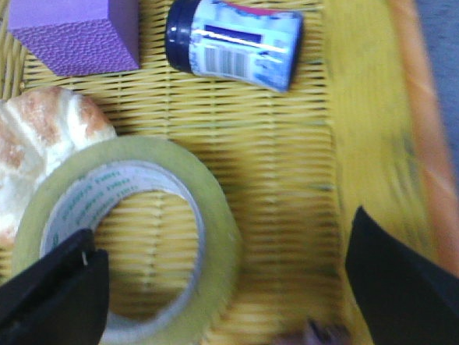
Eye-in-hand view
* **the striped bread roll sideways correction:** left 11.6cm
* **fingertips to the tape:** 14.4cm
* **closer object to fingertips the purple block vs the small dark bottle:** the small dark bottle
* **the striped bread roll forward offset from the jaw tips along the tool axis:** 11.2cm
